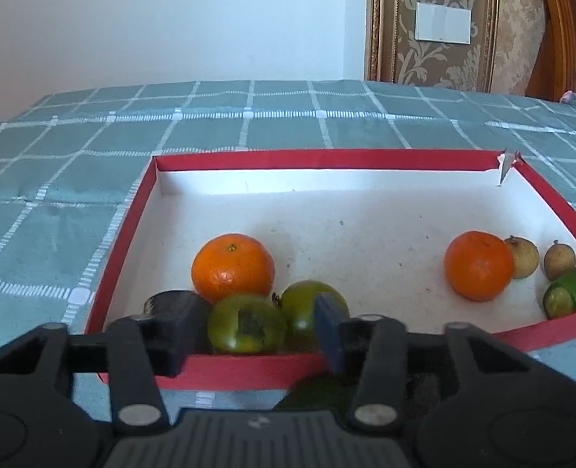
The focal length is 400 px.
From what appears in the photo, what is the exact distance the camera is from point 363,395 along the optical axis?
0.07 metres

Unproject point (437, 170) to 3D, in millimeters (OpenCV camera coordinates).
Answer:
(129, -53, 329)

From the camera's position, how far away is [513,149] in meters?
0.43

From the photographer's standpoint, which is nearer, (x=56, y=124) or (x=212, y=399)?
(x=212, y=399)

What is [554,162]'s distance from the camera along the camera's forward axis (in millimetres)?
404

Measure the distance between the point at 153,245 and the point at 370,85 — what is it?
471 millimetres

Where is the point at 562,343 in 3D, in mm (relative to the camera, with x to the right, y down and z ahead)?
(166, 69, 196)

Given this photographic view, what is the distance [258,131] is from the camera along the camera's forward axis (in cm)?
43.7

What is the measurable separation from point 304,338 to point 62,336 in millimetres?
114

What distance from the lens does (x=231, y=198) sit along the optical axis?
30.9cm

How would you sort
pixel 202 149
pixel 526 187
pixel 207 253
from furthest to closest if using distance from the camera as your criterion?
pixel 202 149
pixel 526 187
pixel 207 253

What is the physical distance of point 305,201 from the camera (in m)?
0.31

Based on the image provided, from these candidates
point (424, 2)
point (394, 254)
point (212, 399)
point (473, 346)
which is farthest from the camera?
point (424, 2)

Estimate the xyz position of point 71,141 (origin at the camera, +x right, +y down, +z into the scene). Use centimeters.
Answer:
(-25.2, -10.5, 41.4)

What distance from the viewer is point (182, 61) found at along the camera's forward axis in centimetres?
77.1

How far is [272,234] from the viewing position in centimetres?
27.4

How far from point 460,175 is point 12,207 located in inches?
15.65

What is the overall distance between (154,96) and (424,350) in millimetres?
566

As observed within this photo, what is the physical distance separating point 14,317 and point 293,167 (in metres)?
0.23

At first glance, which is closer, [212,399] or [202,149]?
[212,399]

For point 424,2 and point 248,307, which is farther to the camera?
point 424,2

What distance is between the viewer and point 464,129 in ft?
1.55

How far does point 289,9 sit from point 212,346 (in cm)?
80.9
